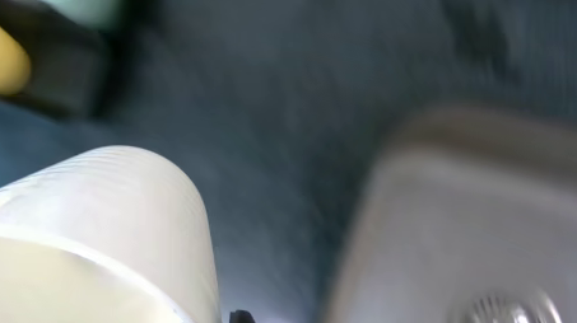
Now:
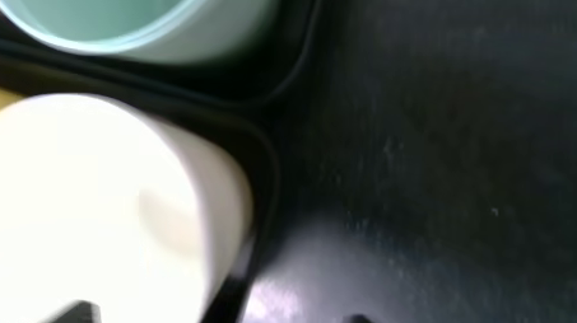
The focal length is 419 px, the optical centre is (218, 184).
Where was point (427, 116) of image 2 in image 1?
[171, 52]
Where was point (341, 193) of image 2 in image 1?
[139, 83]
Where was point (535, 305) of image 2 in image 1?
[205, 126]
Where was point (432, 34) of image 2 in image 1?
[174, 22]
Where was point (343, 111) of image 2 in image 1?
[142, 50]
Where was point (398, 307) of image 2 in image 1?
[157, 130]
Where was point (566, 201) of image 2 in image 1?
[215, 84]
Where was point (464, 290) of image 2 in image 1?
[181, 121]
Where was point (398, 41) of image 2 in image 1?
[163, 24]
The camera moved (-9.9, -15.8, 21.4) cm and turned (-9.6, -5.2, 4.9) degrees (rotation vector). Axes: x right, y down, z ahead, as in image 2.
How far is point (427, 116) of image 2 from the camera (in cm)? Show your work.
Match in image 1: (171, 52)
Lens distortion: small
Corrected for the turn = (171, 52) rotated by (9.6, 5.2, -4.9) degrees = (192, -26)
Parallax in x = 192 − 427 = -235 px
Pixels from centre = 192 − 218 = -26 px
Depth = (focal length × move right − pixels from centre × move ahead) ÷ parallax = (419 × (-9.9) − (-26) × 21.4) ÷ (-235) = (-4148.1 − (-556.4)) ÷ (-235) = -3591.7 ÷ (-235) = 15.3 cm
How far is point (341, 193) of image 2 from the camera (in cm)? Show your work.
Match in image 1: (139, 83)
Lens distortion: small
Corrected for the turn = (139, 83) rotated by (9.6, 5.2, -4.9) degrees = (163, 13)
Parallax in y = 13 − 193 = -180 px
Pixels from centre = 13 − 184 = -171 px
Depth = (focal length × move down − pixels from centre × move ahead) ÷ parallax = (419 × (-15.8) − (-171) × 21.4) ÷ (-180) = (-6620.2 − (-3659.4)) ÷ (-180) = -2960.8 ÷ (-180) = 16.4 cm
